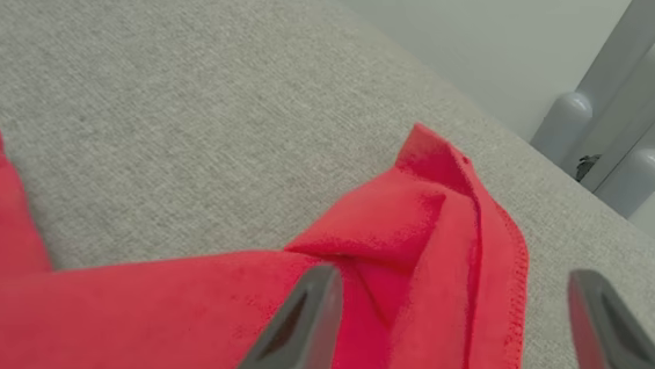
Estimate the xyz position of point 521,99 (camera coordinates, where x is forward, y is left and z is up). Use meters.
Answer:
(0.573, -0.198, 0.088)

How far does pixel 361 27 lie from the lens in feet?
1.049

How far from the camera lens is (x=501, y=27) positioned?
0.547 meters

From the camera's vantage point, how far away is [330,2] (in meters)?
0.327

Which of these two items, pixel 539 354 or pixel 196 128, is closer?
pixel 539 354

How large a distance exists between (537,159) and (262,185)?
15.1 centimetres

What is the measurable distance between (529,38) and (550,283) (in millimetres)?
379

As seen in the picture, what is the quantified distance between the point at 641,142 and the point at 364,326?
443 mm

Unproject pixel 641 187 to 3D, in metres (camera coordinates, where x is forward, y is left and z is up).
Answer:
(0.519, -0.305, -0.001)

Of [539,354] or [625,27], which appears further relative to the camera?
[625,27]

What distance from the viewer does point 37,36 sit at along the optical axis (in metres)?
0.245

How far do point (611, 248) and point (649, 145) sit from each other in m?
0.311

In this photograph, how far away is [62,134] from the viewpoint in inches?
8.51

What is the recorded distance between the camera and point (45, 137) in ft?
0.700

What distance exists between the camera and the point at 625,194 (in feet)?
1.760

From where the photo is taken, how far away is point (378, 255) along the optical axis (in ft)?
0.573

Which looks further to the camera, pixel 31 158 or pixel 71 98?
pixel 71 98
